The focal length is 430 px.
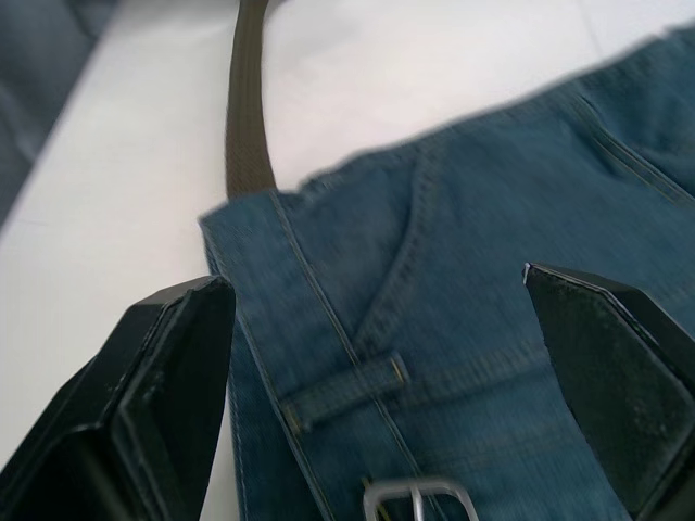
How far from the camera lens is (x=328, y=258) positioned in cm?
22.4

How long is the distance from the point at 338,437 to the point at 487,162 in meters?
0.186

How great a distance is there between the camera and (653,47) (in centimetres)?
32.8

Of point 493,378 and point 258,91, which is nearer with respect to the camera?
point 493,378

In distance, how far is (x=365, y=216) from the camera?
239mm

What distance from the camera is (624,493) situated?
0.223 feet

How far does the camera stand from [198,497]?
0.230 feet

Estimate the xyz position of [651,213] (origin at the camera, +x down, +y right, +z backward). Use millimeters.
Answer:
(-25, 175, -244)

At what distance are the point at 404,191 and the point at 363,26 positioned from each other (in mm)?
198

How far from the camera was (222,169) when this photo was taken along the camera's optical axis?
0.281 meters

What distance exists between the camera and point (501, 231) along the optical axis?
0.241m

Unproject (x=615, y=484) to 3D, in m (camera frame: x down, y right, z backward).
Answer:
(0.038, 0.044, -0.070)

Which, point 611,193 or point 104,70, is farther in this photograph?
point 104,70

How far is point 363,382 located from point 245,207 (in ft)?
0.373

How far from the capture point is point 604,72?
303 millimetres

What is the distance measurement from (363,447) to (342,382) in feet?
0.091

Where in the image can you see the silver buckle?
[418, 502]

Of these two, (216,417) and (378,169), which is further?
(378,169)
